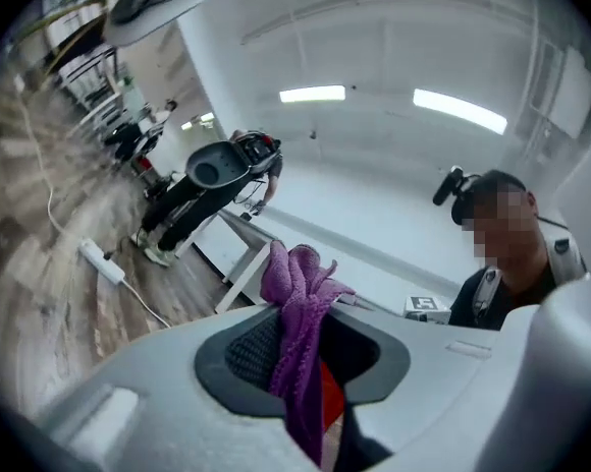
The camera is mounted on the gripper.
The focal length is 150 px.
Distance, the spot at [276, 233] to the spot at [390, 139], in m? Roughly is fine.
About 2.53 m, straight-line.
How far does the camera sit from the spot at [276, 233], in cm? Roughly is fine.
I'd say 249 cm.
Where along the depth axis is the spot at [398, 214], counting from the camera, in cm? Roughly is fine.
About 200 cm.
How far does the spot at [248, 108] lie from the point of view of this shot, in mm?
Looks like 2840 mm.
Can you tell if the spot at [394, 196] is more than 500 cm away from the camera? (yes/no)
no
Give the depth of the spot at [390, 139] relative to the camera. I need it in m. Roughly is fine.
Maybe 2.08 m.
